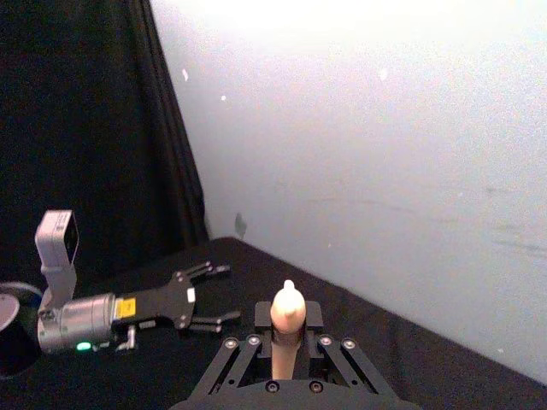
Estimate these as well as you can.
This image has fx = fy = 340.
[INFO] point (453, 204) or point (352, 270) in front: point (453, 204)
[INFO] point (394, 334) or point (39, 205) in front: point (394, 334)
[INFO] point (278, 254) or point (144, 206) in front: point (278, 254)
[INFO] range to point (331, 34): 47.4cm
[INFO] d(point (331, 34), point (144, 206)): 74.4cm
